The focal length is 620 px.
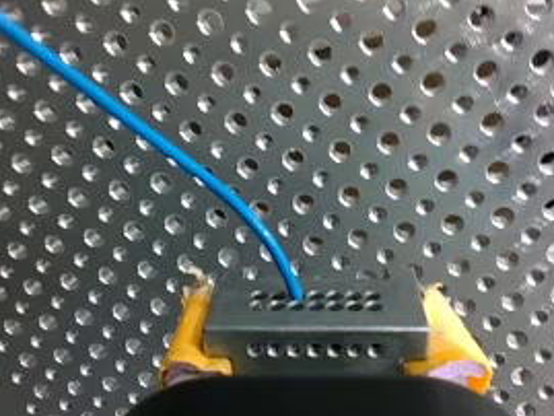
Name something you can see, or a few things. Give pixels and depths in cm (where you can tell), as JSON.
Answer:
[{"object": "thin blue cable", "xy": [122, 120]}, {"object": "worktop", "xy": [534, 171], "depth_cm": 24.4}, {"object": "grey connector", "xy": [320, 334], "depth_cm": 11.1}]

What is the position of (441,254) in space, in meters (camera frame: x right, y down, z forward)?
(0.071, 0.020, 0.263)

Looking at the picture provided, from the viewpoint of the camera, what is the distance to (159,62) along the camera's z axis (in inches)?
10.09

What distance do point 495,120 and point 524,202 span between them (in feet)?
0.117

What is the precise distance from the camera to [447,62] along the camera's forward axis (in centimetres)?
23.6

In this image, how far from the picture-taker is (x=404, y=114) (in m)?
0.247

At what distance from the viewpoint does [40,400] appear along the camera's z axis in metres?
0.335

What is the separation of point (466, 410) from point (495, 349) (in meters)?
0.212

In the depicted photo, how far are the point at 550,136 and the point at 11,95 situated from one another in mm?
224

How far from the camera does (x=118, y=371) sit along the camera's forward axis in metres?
0.318

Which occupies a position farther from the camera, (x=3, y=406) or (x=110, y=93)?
(x=3, y=406)

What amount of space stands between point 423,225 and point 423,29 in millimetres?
79

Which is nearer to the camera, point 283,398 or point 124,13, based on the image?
point 283,398

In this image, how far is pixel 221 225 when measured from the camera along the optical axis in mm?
278

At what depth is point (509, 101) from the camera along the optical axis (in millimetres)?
236

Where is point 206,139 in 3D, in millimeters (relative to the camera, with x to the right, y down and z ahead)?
(-29, -29, 264)

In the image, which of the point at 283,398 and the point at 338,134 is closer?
the point at 283,398

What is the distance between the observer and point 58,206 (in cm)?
28.9
